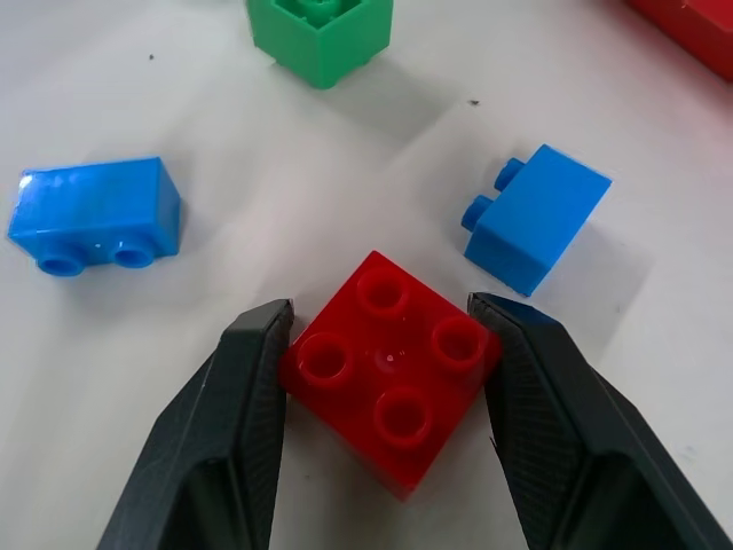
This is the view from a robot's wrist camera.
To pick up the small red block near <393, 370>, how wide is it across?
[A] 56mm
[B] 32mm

[B] 32mm

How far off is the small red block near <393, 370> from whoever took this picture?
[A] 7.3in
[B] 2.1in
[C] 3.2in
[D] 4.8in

[C] 3.2in

